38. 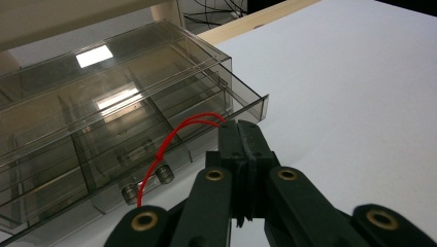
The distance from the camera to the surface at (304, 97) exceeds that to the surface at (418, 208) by eleven centimetres.
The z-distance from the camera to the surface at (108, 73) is twenty-four centimetres.
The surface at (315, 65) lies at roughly thirty-seven centimetres from the camera.
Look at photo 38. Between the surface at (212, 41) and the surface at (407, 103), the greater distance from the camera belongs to the surface at (212, 41).
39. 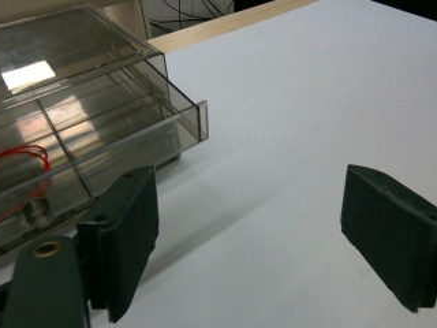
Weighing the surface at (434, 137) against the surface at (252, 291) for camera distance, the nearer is the surface at (252, 291).
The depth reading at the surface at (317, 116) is thirty-two centimetres.
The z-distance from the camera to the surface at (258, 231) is twenty-three centimetres.
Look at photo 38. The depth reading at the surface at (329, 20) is forty-eight centimetres.
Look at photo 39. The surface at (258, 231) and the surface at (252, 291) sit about five centimetres from each other.
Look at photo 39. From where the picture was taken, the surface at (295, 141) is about twenty-nine centimetres away.
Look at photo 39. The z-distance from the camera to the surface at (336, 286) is twenty centimetres.
